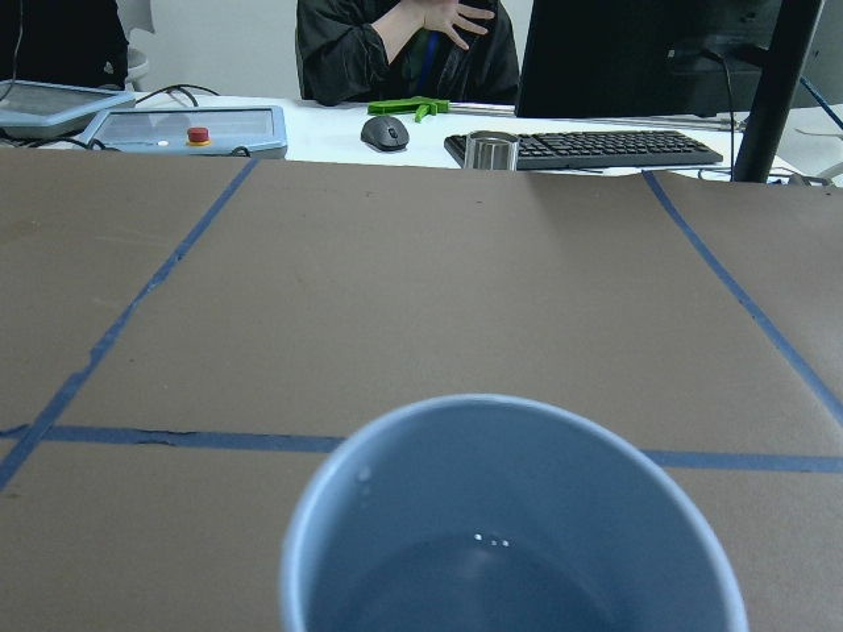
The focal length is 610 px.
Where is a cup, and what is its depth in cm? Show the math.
Location: (490, 150)
Endpoints: (466, 148), (516, 153)
Span in the image = sqrt((516 - 466)**2 + (153 - 148)**2) = 50 px
True span ~ 5.3 cm
Depth = focal length * true span / span in the image = 610 * 5.3 / 50 = 64.7 cm
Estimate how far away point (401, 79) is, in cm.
127.8
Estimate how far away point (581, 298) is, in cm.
41.4
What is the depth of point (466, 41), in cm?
126.8
